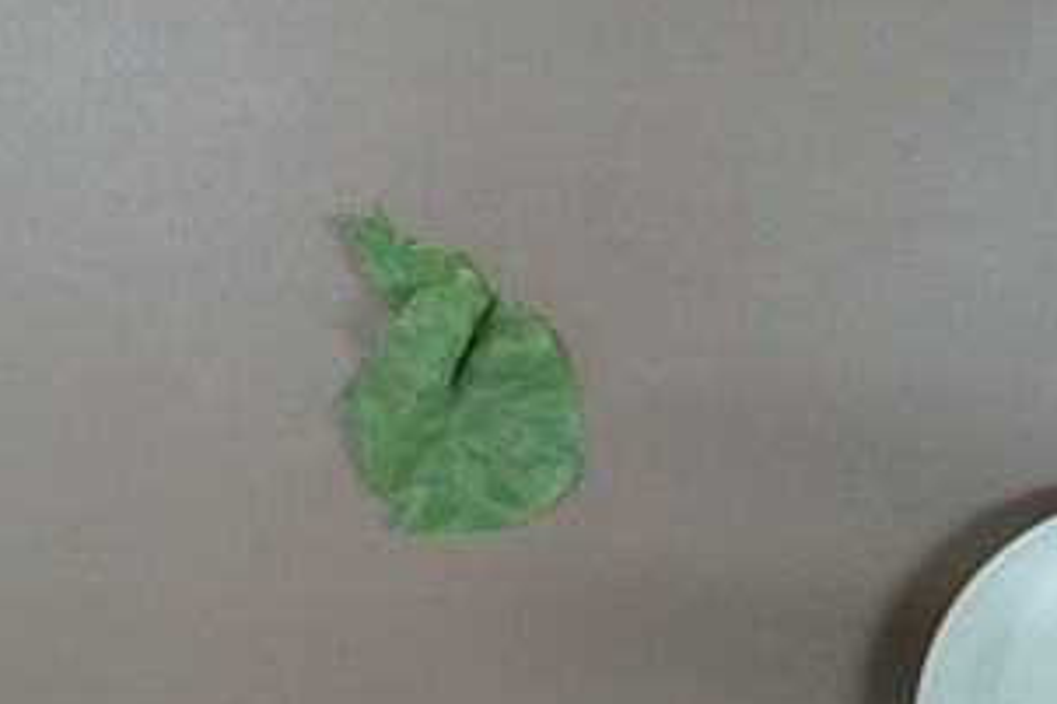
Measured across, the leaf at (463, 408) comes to 0.091m.
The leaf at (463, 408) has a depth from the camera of 0.582m.
